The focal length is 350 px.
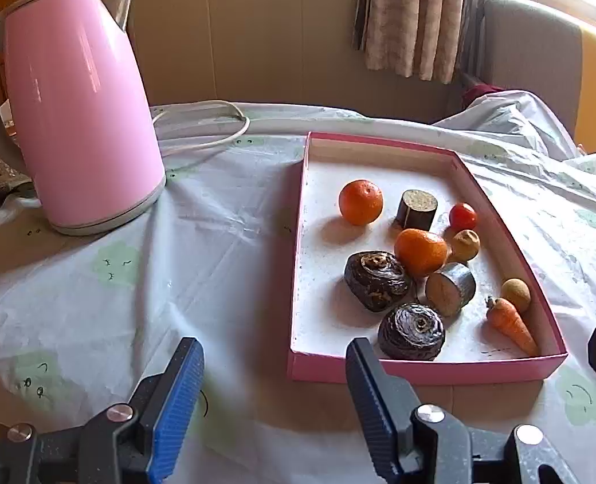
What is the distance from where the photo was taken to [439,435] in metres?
0.067

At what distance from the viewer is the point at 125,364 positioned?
19.6 cm

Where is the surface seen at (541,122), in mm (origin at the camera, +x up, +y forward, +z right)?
(322, 744, 658)

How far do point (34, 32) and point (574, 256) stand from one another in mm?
569

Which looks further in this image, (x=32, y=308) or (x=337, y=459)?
(x=32, y=308)

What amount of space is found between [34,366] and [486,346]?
320mm

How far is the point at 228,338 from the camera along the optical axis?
0.217 metres

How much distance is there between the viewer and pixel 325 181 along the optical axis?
0.373 meters

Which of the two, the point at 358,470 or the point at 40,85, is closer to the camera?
the point at 358,470

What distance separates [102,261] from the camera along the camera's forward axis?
27.4cm

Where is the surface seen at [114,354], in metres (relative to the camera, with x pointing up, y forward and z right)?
(-0.074, 0.201, -0.120)

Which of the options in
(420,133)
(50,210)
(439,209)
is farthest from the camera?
(420,133)

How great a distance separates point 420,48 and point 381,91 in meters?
0.284

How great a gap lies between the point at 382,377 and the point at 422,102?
4.423ft

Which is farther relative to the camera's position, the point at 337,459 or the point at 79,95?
the point at 79,95

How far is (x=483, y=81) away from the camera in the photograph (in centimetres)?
98.7

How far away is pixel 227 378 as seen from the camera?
0.195 metres

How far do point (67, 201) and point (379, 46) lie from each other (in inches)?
42.91

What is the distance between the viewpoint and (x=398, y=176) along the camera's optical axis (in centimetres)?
38.7

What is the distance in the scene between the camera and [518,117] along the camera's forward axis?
27.58 inches

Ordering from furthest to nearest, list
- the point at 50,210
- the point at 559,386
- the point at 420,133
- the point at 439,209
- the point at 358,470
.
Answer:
the point at 420,133, the point at 439,209, the point at 50,210, the point at 559,386, the point at 358,470

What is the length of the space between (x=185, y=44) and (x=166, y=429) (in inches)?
63.56

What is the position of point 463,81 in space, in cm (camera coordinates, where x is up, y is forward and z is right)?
(55.7, 103.5, 58.1)
